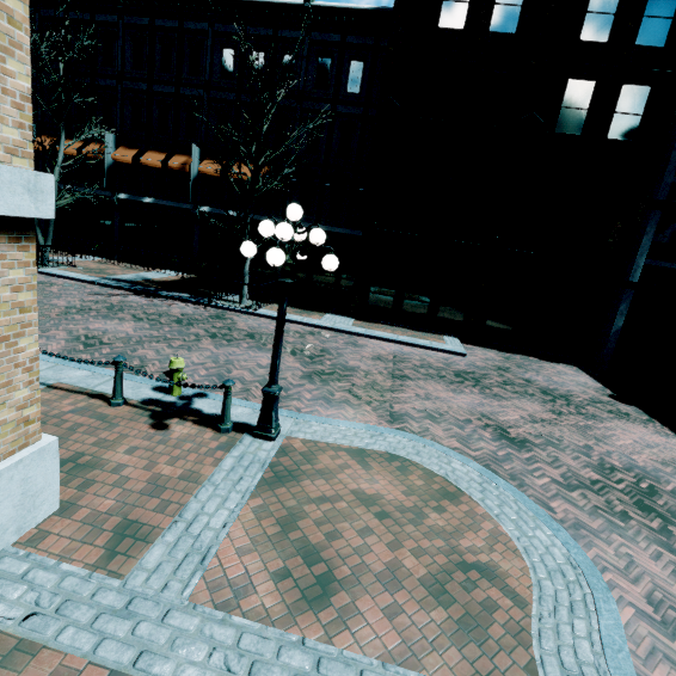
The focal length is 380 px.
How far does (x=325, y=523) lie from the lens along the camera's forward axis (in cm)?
470

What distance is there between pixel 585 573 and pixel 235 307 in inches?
514

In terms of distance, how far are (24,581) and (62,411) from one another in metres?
3.31

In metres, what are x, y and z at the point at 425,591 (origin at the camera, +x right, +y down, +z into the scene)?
(0.90, 2.60, 4.02)

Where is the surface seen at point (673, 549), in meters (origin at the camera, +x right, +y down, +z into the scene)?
(4.69, 2.96, 5.54)

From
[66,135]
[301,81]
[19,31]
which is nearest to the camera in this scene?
[19,31]

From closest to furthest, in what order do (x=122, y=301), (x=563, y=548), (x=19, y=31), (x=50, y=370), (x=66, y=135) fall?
(x=19, y=31) → (x=563, y=548) → (x=50, y=370) → (x=122, y=301) → (x=66, y=135)

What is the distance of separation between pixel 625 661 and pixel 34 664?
4999 mm

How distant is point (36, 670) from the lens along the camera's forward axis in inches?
111

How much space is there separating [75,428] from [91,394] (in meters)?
1.16

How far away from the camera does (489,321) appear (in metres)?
16.1

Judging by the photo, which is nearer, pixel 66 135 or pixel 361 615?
pixel 361 615

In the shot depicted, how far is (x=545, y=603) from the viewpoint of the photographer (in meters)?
4.20

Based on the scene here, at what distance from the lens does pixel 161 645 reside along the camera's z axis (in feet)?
10.2

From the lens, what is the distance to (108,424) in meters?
5.95

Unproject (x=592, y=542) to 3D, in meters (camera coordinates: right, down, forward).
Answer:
(3.49, 2.80, 5.39)

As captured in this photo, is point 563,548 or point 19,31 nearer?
point 19,31

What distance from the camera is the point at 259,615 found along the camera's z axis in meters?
3.50

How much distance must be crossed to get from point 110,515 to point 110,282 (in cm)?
1416

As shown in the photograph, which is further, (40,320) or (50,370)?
(40,320)

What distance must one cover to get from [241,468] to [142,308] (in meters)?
9.94

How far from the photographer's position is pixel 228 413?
6238 mm

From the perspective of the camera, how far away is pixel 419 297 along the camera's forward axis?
16205 mm
